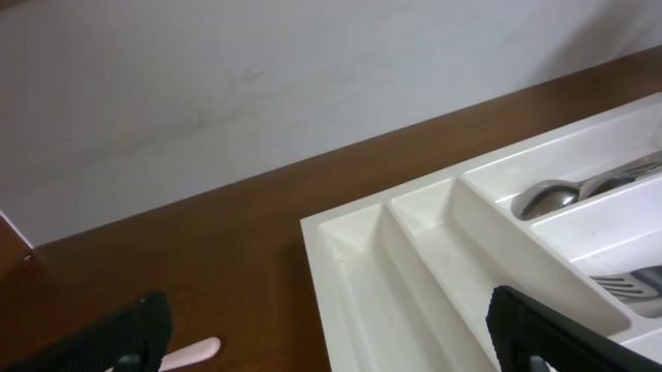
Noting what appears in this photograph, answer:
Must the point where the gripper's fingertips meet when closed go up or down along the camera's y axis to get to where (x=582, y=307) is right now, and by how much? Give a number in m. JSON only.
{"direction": "down", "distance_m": 0.048}

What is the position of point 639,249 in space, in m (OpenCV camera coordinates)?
(0.257, 0.053, 0.278)

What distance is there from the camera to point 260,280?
37.4 cm

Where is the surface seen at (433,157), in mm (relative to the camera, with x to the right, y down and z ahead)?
(150, -43, 497)

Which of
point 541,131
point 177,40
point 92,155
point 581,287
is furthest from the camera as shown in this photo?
point 92,155

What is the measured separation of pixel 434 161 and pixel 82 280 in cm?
53.6

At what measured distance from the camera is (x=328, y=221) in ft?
1.146

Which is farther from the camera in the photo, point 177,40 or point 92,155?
point 92,155

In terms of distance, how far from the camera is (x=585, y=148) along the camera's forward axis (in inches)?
14.54

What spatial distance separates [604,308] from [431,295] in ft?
0.397

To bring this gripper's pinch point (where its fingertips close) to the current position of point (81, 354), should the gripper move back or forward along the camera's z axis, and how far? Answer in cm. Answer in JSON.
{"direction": "back", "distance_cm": 3.3}

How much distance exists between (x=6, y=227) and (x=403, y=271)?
2.249 feet

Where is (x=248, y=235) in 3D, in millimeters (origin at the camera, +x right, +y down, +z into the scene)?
(-114, 66, 457)

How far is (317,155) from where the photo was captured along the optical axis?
2.032 ft

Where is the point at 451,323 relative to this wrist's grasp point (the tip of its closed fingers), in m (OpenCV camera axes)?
(0.096, 0.076, 0.171)

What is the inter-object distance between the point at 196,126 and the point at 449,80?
44.7 cm

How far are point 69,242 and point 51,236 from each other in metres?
0.045

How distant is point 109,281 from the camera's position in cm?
45.7

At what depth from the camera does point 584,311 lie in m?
0.226

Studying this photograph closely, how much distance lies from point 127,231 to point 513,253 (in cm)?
58.2

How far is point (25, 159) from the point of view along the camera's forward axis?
1.803ft

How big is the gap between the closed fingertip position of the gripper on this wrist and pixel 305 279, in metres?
0.269

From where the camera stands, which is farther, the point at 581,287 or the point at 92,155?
the point at 92,155

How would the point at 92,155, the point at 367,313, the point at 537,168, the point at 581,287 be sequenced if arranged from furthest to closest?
the point at 92,155, the point at 537,168, the point at 367,313, the point at 581,287

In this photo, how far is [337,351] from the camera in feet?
0.715

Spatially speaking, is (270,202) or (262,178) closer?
(270,202)

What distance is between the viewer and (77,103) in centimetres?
52.5
